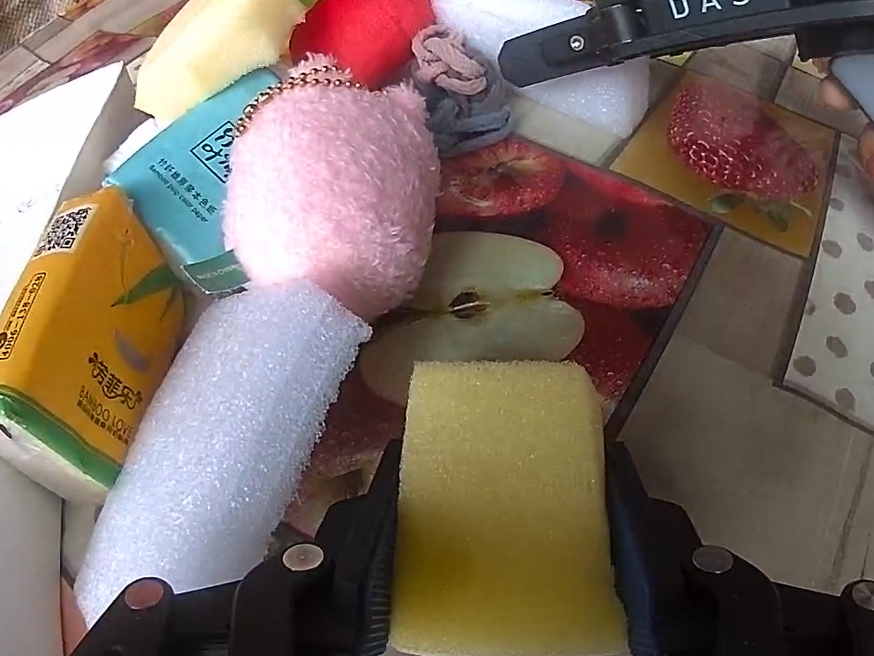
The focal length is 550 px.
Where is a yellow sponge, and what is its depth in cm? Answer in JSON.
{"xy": [503, 569], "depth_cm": 8.7}
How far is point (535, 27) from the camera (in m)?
0.17
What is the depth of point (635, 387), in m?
0.14
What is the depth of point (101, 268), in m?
0.11
